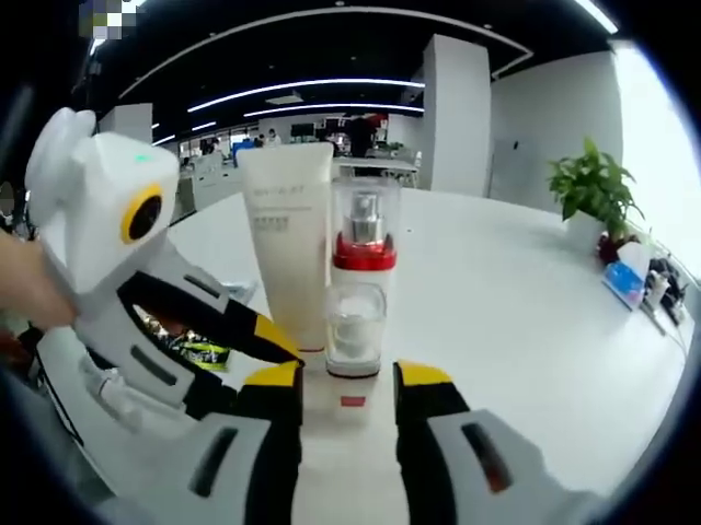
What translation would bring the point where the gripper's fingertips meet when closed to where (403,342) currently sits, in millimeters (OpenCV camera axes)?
(46, 30, 98)

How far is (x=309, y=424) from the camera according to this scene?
0.476 feet

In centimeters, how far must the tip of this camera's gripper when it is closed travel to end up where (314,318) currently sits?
5.2

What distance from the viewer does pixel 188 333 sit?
0.709 feet

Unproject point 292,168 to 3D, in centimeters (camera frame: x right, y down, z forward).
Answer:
(-3.1, -5.2, 11.9)

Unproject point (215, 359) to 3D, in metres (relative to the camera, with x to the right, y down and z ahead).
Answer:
(-0.137, 0.101, 0.192)

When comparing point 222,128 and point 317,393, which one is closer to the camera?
point 317,393

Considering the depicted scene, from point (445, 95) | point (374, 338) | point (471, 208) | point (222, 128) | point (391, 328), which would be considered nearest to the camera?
point (374, 338)

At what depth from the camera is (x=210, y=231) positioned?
1.700 ft

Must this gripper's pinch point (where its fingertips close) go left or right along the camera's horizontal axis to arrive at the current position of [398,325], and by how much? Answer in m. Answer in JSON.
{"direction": "right", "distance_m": 0.045}

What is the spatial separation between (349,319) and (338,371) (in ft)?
0.103

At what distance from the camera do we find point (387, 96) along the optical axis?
4432 mm

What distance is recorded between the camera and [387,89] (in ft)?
13.580

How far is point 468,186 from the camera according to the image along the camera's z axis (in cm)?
240.0

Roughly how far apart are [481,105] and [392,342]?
112.79 inches

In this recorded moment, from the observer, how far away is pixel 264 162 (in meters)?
0.117

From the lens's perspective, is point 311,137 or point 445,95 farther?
point 311,137

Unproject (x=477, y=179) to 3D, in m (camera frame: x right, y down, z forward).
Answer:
(1.559, -0.990, 2.348)

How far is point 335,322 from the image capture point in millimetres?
99

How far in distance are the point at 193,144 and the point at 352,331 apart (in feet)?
19.377

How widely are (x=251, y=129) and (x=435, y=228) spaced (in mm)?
5517

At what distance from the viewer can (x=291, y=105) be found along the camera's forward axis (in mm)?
4379

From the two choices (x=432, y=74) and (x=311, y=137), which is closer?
(x=432, y=74)

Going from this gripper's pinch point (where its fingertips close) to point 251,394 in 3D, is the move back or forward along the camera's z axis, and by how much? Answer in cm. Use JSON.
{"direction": "back", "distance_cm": 5.6}

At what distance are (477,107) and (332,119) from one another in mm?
3358

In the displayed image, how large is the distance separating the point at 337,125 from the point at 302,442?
523.4 cm

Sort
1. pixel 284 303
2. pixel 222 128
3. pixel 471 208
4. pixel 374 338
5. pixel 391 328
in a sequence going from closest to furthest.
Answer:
pixel 374 338, pixel 284 303, pixel 391 328, pixel 471 208, pixel 222 128
